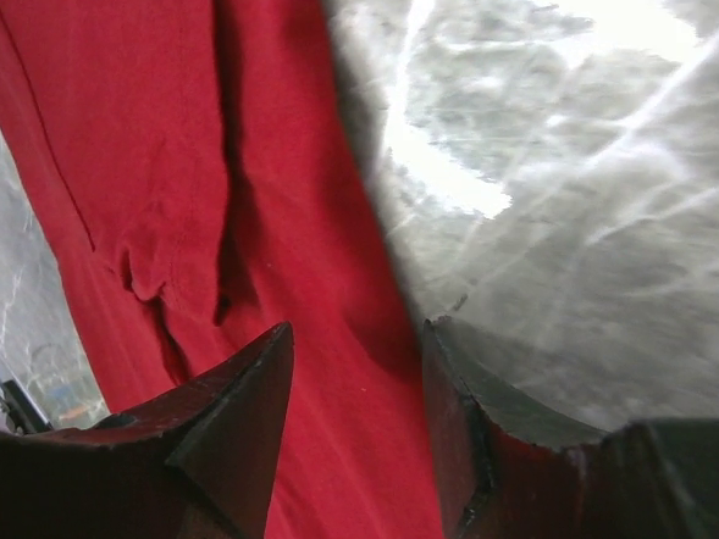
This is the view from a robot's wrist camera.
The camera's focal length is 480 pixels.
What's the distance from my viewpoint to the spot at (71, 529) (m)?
Approximately 0.048 metres
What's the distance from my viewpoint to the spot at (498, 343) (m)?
Approximately 0.136 metres
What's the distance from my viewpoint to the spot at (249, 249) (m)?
Approximately 0.177 metres
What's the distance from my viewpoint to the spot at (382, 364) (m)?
Approximately 0.154 metres
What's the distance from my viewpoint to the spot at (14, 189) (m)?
Approximately 0.346 metres
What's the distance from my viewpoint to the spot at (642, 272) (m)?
Approximately 0.106 metres
